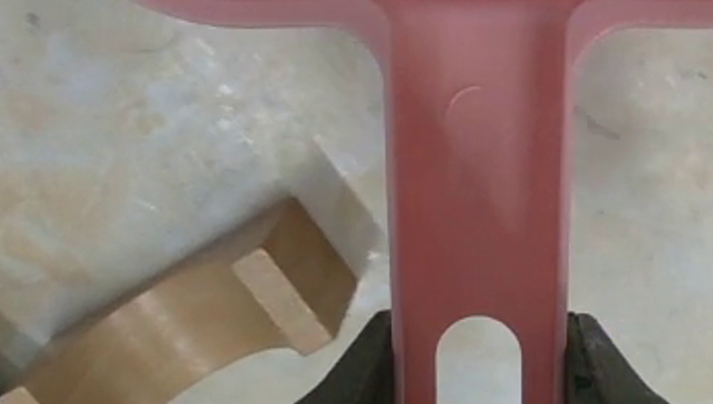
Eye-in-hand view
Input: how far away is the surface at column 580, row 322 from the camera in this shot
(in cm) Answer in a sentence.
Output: Relative to the camera, the surface at column 580, row 322 sits at a depth of 13.7 centimeters.
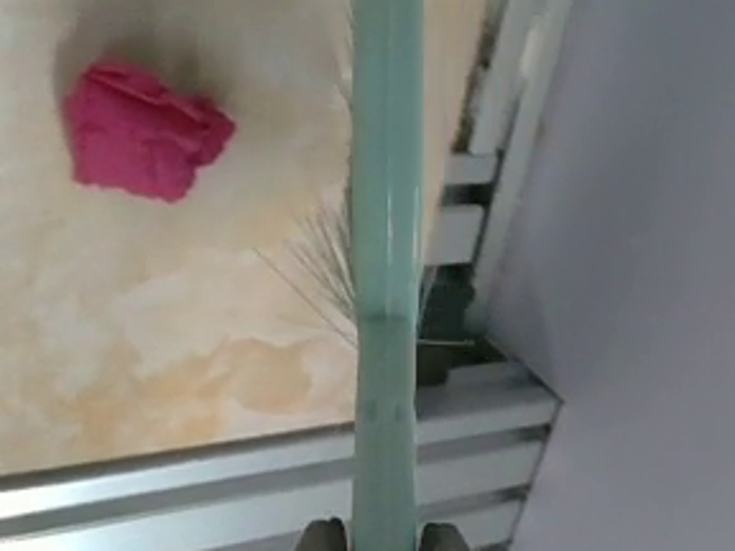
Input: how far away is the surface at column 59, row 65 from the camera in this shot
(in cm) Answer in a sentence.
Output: Relative to the camera, the surface at column 59, row 65 sits at a depth of 26.4 centimeters.
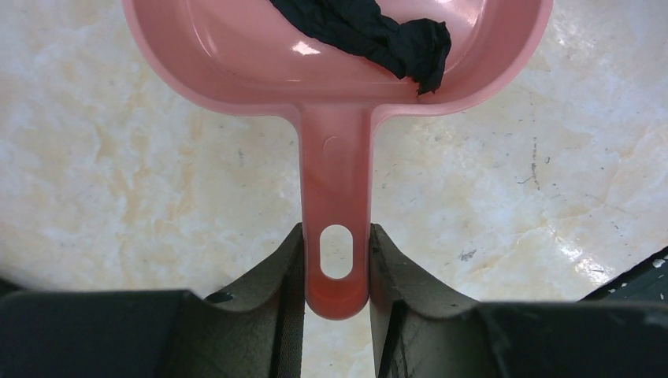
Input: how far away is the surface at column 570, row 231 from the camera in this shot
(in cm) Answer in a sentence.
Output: Relative to the camera, the surface at column 570, row 231 sits at a depth of 20.3 centimeters.
